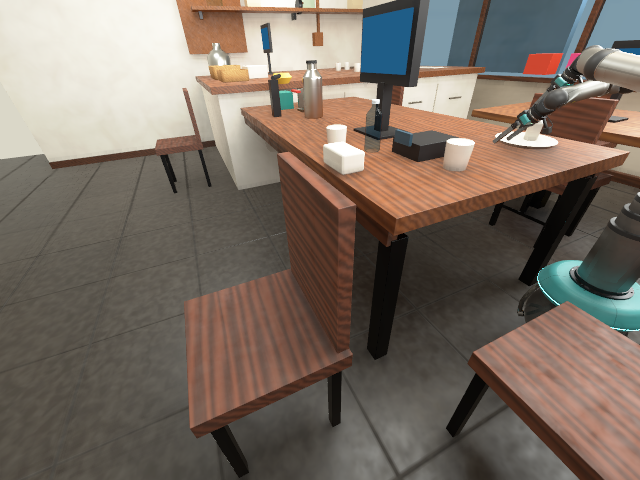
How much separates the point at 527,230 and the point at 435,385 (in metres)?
1.64

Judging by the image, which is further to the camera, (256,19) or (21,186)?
(256,19)

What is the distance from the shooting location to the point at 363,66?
4.946 ft

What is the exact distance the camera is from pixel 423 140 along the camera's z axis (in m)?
1.17

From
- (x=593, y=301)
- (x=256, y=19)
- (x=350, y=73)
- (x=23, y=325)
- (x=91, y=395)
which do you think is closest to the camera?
(x=593, y=301)

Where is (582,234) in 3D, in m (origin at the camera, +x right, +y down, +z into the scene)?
(1.994, -0.042, 2.046)

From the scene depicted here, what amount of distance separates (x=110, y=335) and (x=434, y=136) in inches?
75.16

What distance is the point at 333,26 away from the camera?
430.8 cm

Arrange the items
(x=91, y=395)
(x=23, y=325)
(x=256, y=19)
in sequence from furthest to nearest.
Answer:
(x=256, y=19) > (x=23, y=325) > (x=91, y=395)

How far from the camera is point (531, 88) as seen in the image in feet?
10.89

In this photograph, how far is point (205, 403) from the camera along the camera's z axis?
67.6 cm

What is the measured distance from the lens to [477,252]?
75.10 inches

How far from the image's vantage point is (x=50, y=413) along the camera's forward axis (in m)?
1.12

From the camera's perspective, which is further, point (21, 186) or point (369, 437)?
point (21, 186)

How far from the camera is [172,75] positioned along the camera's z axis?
149.27 inches

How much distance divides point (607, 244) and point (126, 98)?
197.30 inches

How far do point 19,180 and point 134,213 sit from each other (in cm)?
226.8

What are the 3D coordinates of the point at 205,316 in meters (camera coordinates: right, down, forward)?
(-0.384, 0.257, 0.904)

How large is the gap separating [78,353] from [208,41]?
160.50 inches

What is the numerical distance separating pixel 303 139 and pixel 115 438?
1.58 metres

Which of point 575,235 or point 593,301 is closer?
point 593,301

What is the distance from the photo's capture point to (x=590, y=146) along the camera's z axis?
124.5 cm

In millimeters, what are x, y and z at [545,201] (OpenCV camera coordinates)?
(1939, -331, 2316)
